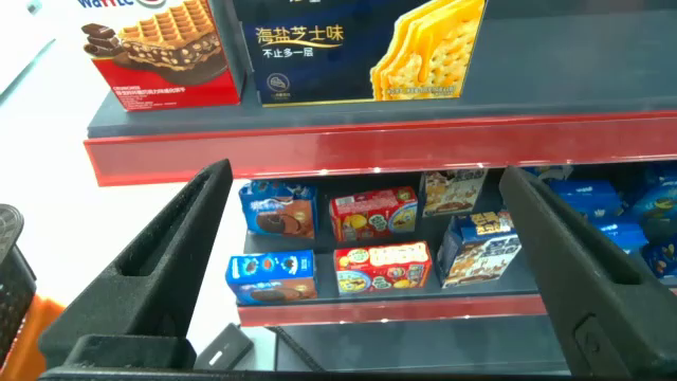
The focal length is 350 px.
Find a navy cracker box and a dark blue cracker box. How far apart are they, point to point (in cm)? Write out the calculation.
Navy cracker box: at (340, 51), depth ≈ 19.5 cm
Dark blue cracker box: at (269, 276), depth ≈ 45.2 cm
Offset across the image ≈ 20.7 cm
Depth offset = 45.2 − 19.5 = 25.7 cm
Straight-line distance = √(offset across the image² + depth offset²) = √(20.7² + 25.7²) = 33.0 cm
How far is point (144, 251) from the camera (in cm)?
8.5
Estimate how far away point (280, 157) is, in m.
0.226
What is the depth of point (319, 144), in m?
0.221
